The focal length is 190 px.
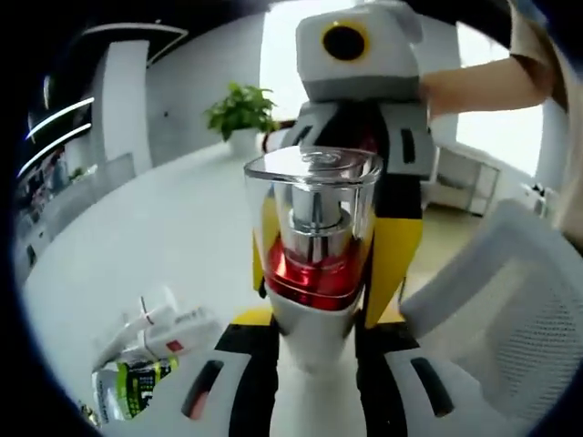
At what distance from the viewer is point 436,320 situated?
0.489ft

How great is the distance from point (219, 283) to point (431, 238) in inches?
72.20

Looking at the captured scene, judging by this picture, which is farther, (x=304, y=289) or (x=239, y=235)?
(x=239, y=235)

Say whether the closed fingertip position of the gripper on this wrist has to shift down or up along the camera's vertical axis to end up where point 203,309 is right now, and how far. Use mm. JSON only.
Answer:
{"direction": "down", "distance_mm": 33}

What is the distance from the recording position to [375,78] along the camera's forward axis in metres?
0.084

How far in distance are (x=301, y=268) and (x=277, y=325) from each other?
0.153 ft

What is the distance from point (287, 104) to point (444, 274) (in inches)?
90.72

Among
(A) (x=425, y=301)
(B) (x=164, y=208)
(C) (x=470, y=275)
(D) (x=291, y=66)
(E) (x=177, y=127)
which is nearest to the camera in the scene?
(C) (x=470, y=275)

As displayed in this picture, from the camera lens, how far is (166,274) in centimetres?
21.8

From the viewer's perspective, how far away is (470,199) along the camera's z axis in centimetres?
180.1

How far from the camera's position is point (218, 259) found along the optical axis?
0.255m

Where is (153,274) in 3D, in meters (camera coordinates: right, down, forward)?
(-0.237, 0.076, 0.214)

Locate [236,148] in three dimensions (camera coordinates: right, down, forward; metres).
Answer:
(-0.336, -0.343, 0.790)

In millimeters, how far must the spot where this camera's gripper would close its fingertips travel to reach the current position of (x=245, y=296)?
113

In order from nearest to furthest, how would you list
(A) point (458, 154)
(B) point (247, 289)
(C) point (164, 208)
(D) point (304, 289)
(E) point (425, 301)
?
1. (D) point (304, 289)
2. (E) point (425, 301)
3. (B) point (247, 289)
4. (C) point (164, 208)
5. (A) point (458, 154)

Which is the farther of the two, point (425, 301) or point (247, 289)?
point (247, 289)

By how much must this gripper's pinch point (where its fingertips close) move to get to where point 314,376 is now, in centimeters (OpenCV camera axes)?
(0.7, 8.2, 0.5)

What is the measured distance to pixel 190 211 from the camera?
37.7cm

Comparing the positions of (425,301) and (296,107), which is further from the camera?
(296,107)

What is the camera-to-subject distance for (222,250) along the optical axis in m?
0.271

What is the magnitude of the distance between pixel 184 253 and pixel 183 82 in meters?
2.942

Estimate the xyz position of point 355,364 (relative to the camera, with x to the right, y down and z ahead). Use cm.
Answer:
(4.1, 12.7, 13.8)

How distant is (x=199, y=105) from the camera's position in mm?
1912

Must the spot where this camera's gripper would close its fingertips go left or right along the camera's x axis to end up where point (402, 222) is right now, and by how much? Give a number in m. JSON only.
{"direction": "right", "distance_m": 0.042}

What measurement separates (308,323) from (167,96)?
3322 millimetres

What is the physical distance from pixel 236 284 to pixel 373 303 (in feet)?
0.620

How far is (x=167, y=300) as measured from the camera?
15.6 centimetres
